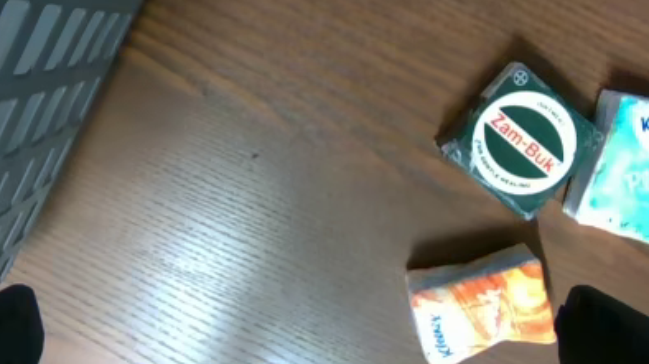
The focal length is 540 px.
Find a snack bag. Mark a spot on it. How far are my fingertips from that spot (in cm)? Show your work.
Where the fingertips would meet: pixel (288, 319), depth ≈ 9.5 cm
Snack bag: pixel (478, 300), depth ≈ 28.8 cm
Forward = object depth - fingertip depth = 28.8 - 9.5 = 19.3 cm
Right of the fingertips ≈ 10.1 cm
Down from the fingertips ≈ 5.9 cm
Total distance = sqrt(forward^2 + right^2 + down^2) = sqrt(19.3^2 + 10.1^2 + 5.9^2) = 22.6 cm
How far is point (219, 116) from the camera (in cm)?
32.2
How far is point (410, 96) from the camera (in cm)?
31.3
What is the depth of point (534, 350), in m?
0.325
